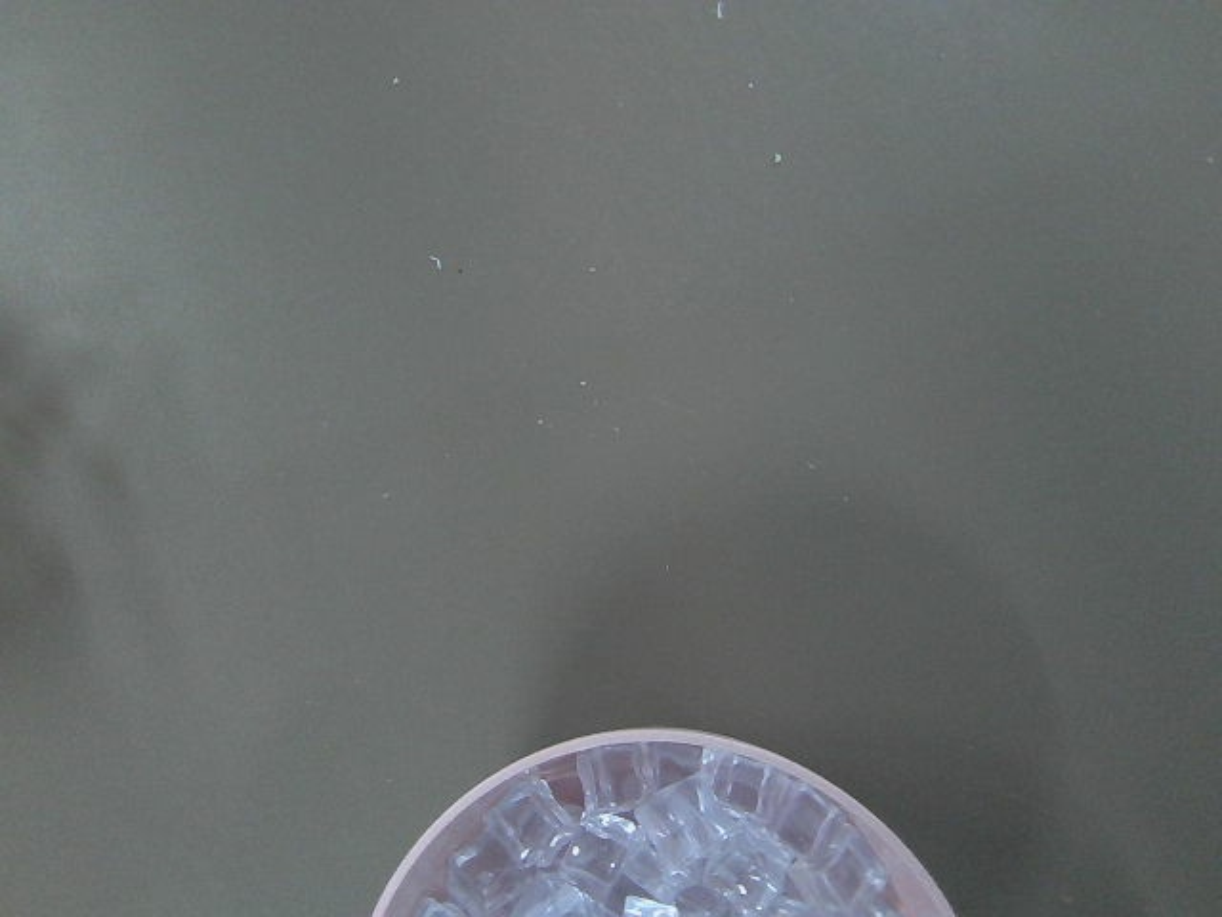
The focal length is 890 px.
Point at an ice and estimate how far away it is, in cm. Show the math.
Location: (617, 778)
Opposite edges: (582, 784), (648, 772)
Size in the image = sqrt((648 - 582)^2 + (784 - 772)^2) = 67 px
Physical size: about 2.3 cm
Depth = focal length * physical size / size in the image = 890 * 2.3 / 67 = 30.6 cm
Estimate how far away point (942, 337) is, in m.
0.367
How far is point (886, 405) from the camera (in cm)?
36.7
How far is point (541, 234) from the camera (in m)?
0.385
